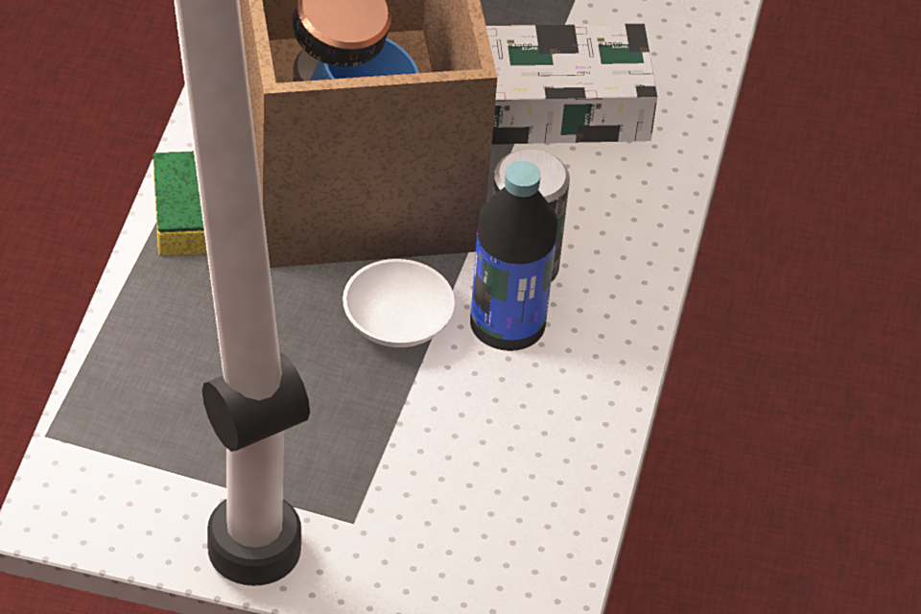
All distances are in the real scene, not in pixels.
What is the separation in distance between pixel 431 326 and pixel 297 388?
34.4 cm

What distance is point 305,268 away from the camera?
2.80m

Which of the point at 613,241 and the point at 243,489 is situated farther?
the point at 613,241

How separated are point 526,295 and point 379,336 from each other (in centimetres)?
14.2

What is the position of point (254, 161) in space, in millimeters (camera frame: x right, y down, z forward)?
(-151, -107, 2294)

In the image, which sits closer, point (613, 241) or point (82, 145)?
point (613, 241)

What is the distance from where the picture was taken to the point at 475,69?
8.748 ft

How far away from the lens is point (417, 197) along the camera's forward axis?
275.9 cm

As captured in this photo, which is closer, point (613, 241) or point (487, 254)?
point (487, 254)

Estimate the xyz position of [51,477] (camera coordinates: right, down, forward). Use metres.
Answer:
(-0.344, 0.143, 2.629)

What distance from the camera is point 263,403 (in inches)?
95.13

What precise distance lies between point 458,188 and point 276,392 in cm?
40.3

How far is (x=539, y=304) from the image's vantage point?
271.9 centimetres

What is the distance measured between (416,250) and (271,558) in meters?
0.39

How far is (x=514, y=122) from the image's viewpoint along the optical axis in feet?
9.50

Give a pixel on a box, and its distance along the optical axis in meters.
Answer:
(573, 83), 2.890 meters

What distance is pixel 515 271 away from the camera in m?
2.67

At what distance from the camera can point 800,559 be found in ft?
11.59
